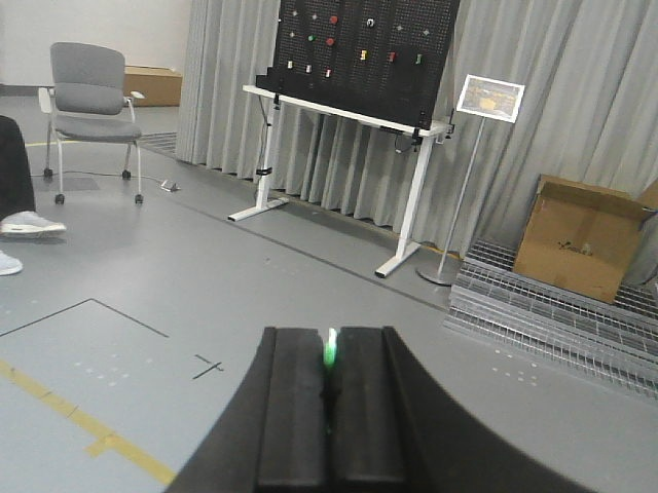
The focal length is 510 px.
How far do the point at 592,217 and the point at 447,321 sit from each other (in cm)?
85.3

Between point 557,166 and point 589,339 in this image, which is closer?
point 589,339

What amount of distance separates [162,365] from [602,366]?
1908mm

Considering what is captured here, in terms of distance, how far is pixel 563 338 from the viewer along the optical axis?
94.56 inches

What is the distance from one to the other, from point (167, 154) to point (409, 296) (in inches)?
106.11

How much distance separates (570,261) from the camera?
2.54 meters

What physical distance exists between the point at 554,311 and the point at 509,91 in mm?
1118

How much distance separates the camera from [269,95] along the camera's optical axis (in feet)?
9.53

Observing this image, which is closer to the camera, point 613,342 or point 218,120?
point 613,342

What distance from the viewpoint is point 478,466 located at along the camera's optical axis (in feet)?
0.22

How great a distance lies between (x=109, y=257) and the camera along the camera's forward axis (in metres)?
2.46

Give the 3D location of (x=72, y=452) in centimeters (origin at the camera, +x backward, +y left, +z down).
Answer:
(-138.0, 69.2, 60.2)

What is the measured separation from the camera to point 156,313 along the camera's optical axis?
2.08 metres

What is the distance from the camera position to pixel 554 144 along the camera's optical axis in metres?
3.01

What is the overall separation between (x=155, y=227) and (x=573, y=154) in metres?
2.45

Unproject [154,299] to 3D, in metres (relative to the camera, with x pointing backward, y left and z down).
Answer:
(-2.181, 0.746, 0.299)

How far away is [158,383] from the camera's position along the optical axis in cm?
169.6

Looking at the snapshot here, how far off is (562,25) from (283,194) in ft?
6.88

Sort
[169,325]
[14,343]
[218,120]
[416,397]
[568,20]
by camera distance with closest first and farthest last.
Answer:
[416,397], [14,343], [169,325], [568,20], [218,120]

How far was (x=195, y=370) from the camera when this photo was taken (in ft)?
5.88

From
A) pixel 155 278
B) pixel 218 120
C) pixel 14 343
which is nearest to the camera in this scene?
pixel 14 343

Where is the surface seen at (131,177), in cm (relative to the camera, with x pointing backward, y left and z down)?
(-364.2, 141.4, -37.6)

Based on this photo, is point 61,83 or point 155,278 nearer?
point 155,278
